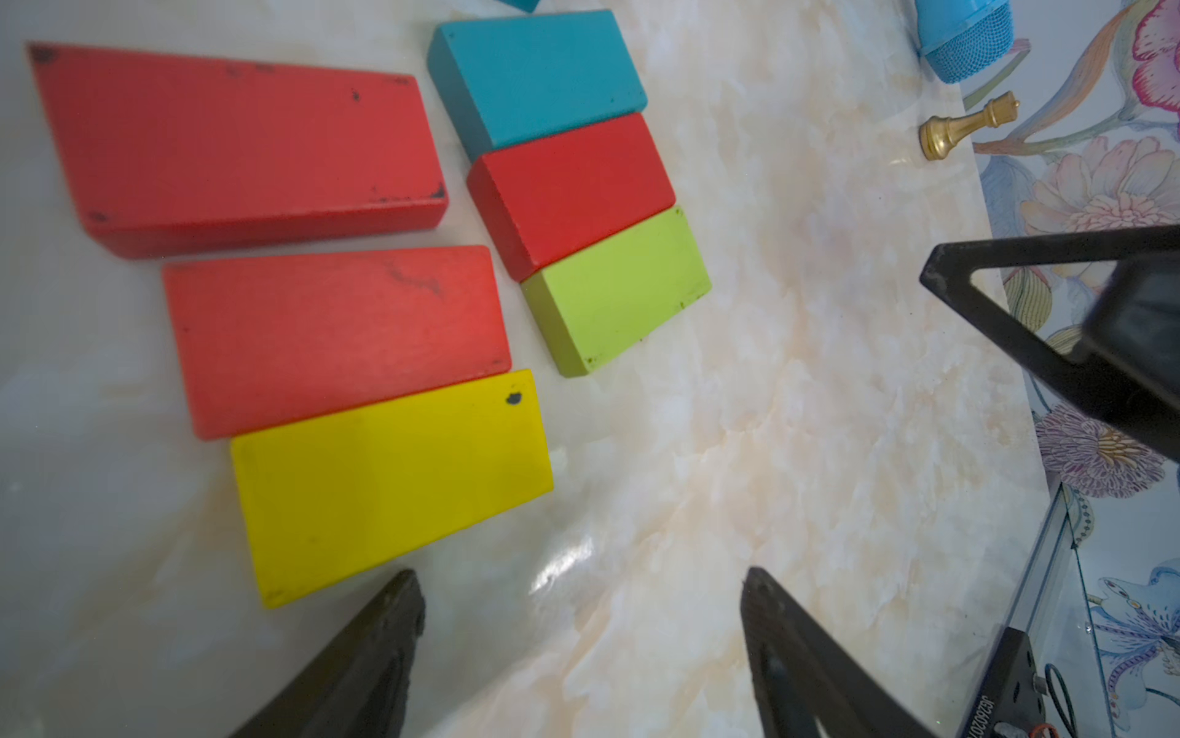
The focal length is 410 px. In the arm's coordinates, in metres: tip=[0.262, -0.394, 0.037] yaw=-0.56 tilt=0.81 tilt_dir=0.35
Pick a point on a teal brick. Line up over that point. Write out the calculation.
Teal brick: at (530, 78)
Spot straight below the gripper: (538, 564)
Gap right in the picture ≈ -0.012 m
Gap up in the picture ≈ 0.121 m
Picture right, in the arm's axes = (cos(yaw), sin(yaw)) = (cos(-0.56), sin(-0.56)) = (0.847, -0.531)
Picture up, in the arm's axes = (-sin(yaw), cos(yaw)) = (0.531, 0.847)
Move = gap right × picture right + gap up × picture up = -0.012 × (0.847, -0.531) + 0.121 × (0.531, 0.847) = (0.054, 0.109) m
New position = tip + move = (0.262, -0.394) + (0.054, 0.109) = (0.316, -0.285) m
Length of the move = √(0.054² + 0.109²) = 0.122 m
Lined up to begin with (within 0.02 m)? 0.122 ≥ 0.02, so no
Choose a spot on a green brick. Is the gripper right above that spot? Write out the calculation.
Green brick: at (600, 298)
Spot straight below the gripper: (538, 564)
Gap right in the picture ≈ 0.011 m
Gap up in the picture ≈ 0.068 m
Picture right, in the arm's axes = (cos(yaw), sin(yaw)) = (cos(-0.56), sin(-0.56)) = (0.847, -0.531)
Picture up, in the arm's axes = (-sin(yaw), cos(yaw)) = (0.531, 0.847)
Move = gap right × picture right + gap up × picture up = 0.011 × (0.847, -0.531) + 0.068 × (0.531, 0.847) = (0.045, 0.052) m
New position = tip + move = (0.262, -0.394) + (0.045, 0.052) = (0.307, -0.342) m
Length of the move = √(0.045² + 0.052²) = 0.069 m
Lined up (within 0.02 m)? 0.069 ≥ 0.02, so no
